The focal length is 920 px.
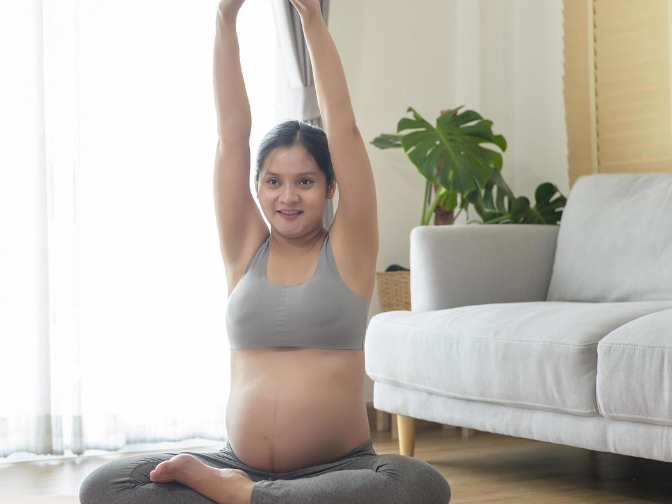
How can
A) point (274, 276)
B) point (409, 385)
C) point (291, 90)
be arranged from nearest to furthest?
point (274, 276), point (409, 385), point (291, 90)

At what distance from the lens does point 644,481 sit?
261 centimetres

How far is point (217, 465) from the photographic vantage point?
1880mm

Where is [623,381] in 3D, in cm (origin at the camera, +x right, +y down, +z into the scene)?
(66, 30, 213)

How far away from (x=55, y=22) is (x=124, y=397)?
4.35 feet

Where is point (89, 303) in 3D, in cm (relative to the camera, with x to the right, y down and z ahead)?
(-86, 18, 320)

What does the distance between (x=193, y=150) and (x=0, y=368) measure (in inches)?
40.4

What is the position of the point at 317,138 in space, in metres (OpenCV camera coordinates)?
(-0.04, -0.24, 1.93)

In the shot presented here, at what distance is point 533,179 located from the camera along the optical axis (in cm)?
413

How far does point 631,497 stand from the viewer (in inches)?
93.7

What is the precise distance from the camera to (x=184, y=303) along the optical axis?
3337mm

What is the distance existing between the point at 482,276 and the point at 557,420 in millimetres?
796

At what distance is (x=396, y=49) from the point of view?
406 centimetres

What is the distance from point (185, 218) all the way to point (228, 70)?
147cm

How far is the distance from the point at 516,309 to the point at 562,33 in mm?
1806

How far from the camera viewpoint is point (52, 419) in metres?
3.08

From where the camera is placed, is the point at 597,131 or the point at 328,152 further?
the point at 597,131

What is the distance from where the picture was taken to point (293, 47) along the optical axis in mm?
3531

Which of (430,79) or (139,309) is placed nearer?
(139,309)

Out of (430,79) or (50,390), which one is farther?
(430,79)

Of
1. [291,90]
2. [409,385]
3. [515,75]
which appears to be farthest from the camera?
[515,75]

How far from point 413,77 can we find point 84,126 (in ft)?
5.07

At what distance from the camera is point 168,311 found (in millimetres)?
3313
